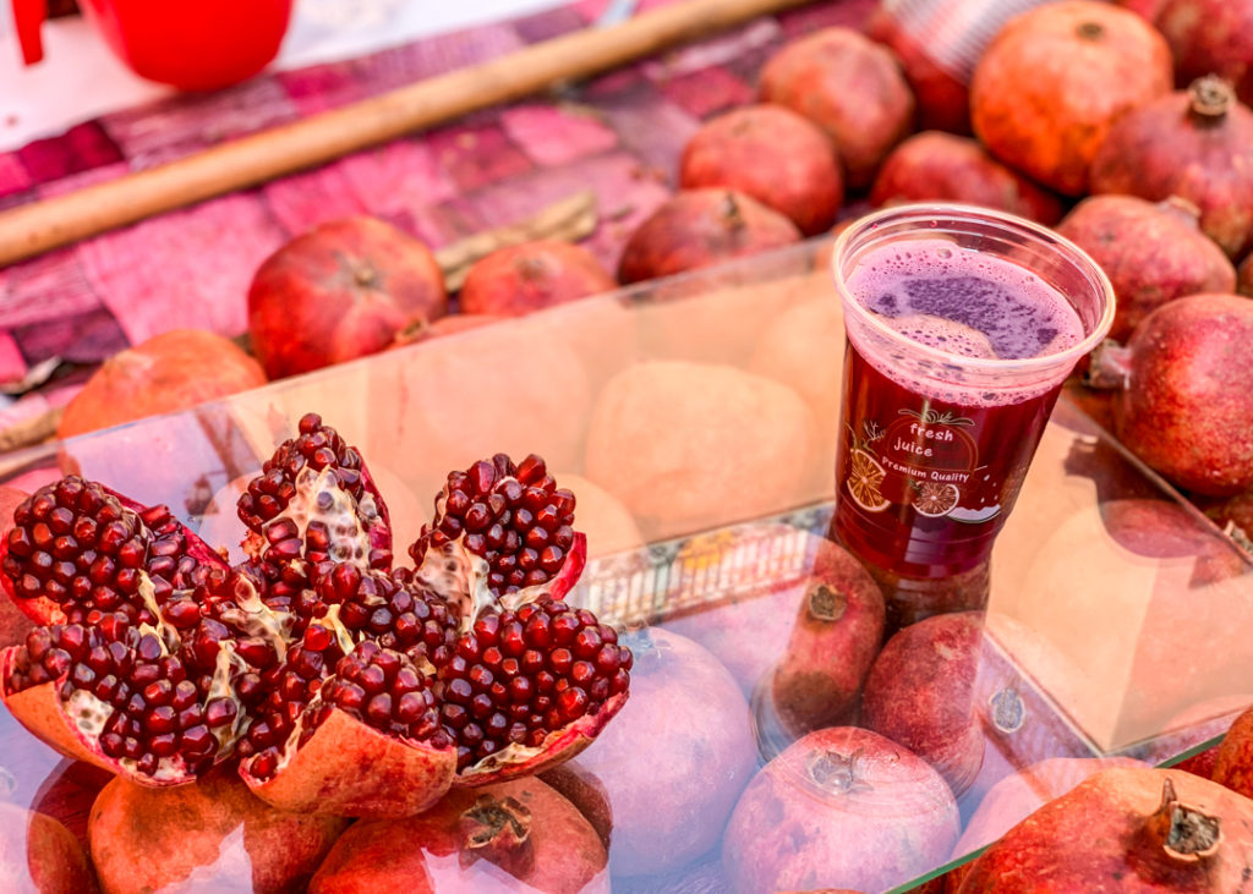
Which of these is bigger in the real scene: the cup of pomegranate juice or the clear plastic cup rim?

cup of pomegranate juice

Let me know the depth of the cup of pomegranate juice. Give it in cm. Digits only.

53.5

